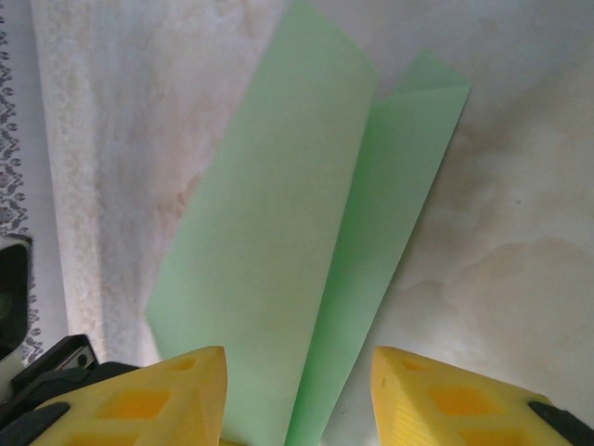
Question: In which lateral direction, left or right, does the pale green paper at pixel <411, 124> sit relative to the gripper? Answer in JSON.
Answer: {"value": "right"}

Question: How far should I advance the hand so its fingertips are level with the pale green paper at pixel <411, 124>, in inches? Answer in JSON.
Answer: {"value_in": 1.6}

